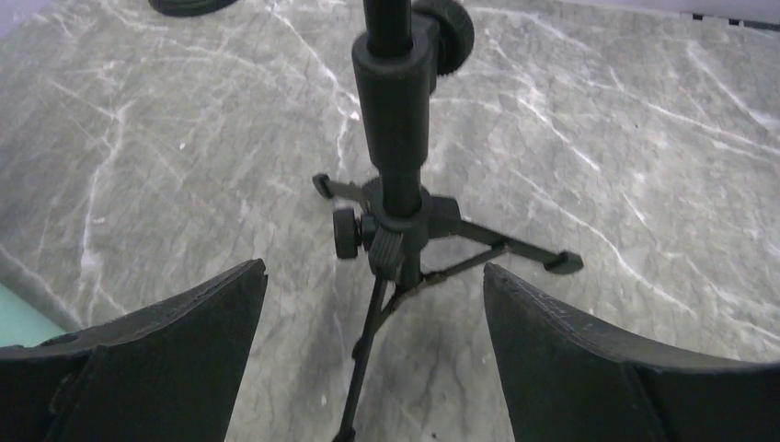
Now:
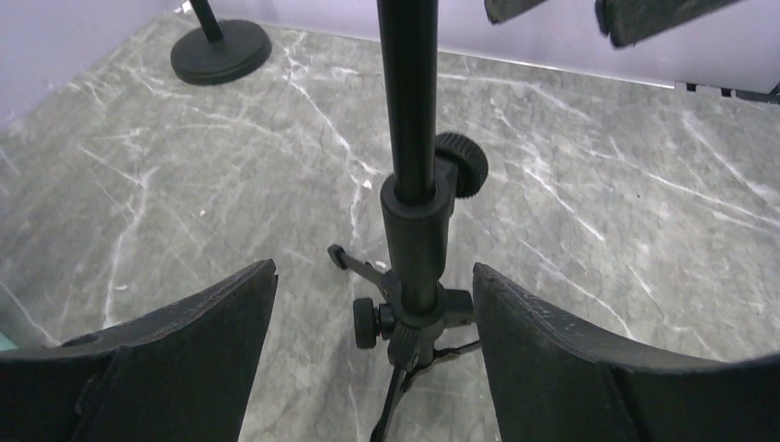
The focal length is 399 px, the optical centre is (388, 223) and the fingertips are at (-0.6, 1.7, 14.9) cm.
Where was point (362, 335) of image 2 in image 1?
[343, 242]
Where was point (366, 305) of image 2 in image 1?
[347, 215]
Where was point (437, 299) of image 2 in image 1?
[421, 202]
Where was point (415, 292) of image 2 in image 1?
[396, 186]
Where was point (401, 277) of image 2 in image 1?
[381, 172]
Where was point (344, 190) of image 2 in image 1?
[330, 122]
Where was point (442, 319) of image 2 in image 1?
[427, 226]
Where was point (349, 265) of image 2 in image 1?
[334, 192]
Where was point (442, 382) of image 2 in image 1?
[430, 308]
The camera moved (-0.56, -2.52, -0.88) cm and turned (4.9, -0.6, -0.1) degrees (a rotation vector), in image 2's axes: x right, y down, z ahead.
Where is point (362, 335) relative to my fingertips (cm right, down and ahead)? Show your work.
Same point in image 1: (343, 242)
Lens distortion: small
With the camera's turn undone = (343, 242) rotated by (-4.9, 0.6, 0.1) degrees = (347, 276)
Shift in y = 276 - 335 = -59 px
Pixels from centre = 276 - 223 = 53 px
Depth = (focal length * move down - pixels from centre * move ahead) / shift = (399 * (-2.52) - 53 * (-0.88)) / (-59) = (-1005.48 - (-46.64)) / (-59) = -958.84 / (-59) = 16.3 cm
Right of the camera = (x - centre x) * depth / focal length = (362 - 388) * 16.3 / 399 = -1.1 cm
Down from the camera = (y - centre y) * depth / focal length = (335 - 223) * 16.3 / 399 = 4.6 cm
From the fingertips = (right, down, depth) - fingertips = (-1.1, 4.6, 16.3) - (-0.6, 1.7, 14.9) = (-0.5, 2.9, 1.4) cm
If I closed now, would that point be between the fingertips? no
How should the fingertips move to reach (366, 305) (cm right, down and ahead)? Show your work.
Same point in image 1: (347, 215)
Lens distortion: small
With the camera's turn undone = (347, 215) rotated by (-4.9, 0.6, 0.1) degrees = (351, 249)
Shift in y = 249 - 305 = -56 px
Pixels from centre = 249 - 223 = 26 px
Depth = (focal length * move down - pixels from centre * move ahead) / shift = (399 * (-2.52) - 26 * (-0.88)) / (-56) = (-1005.48 - (-22.88)) / (-56) = -982.6 / (-56) = 17.5 cm
Right of the camera = (x - centre x) * depth / focal length = (366 - 388) * 17.5 / 399 = -1.0 cm
Down from the camera = (y - centre y) * depth / focal length = (305 - 223) * 17.5 / 399 = 3.6 cm
From the fingertips = (right, down, depth) - fingertips = (-1.0, 3.6, 17.5) - (-0.6, 1.7, 14.9) = (-0.4, 1.9, 2.6) cm
If I closed now, would that point be between the fingertips? no
